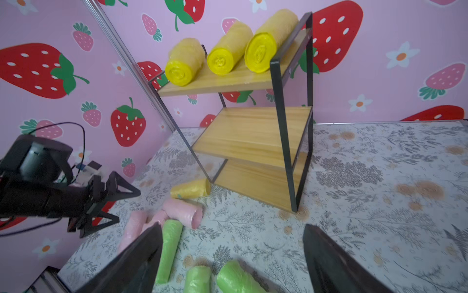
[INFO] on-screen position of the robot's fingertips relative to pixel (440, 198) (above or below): below
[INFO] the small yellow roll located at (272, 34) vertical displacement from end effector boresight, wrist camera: up 11.2 cm
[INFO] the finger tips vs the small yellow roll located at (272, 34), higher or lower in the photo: lower
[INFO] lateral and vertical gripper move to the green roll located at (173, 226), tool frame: left 17.0 cm, then down 32.3 cm
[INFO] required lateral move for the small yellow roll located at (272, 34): right
